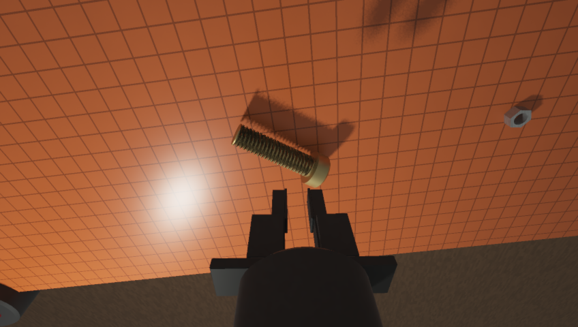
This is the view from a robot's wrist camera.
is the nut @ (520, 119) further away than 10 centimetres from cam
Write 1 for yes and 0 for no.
1
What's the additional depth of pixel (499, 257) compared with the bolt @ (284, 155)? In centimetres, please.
148.4 centimetres
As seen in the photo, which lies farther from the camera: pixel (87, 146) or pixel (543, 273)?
pixel (543, 273)
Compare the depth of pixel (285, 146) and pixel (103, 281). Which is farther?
pixel (103, 281)
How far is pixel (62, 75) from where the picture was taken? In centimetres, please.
20.4 centimetres
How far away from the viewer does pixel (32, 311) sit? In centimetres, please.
190.3 centimetres
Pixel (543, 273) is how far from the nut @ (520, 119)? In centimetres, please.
235.7 centimetres
